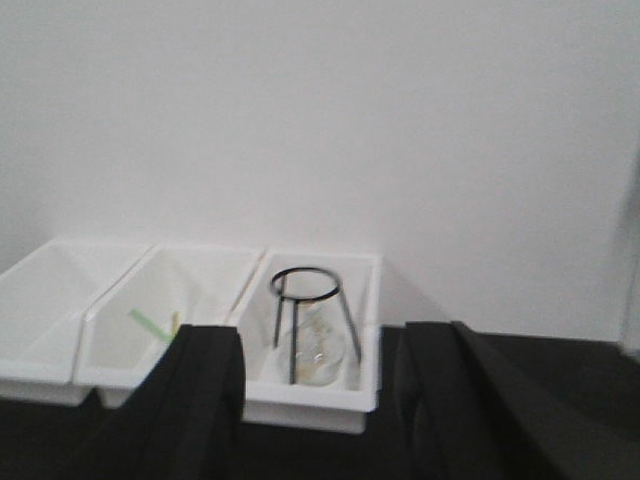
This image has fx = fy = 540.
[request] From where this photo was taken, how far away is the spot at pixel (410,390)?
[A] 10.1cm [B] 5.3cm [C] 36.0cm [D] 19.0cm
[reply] A
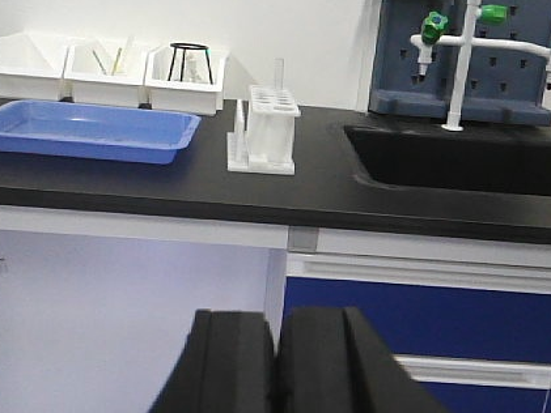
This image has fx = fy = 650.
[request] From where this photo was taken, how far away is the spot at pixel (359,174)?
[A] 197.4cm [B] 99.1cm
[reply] B
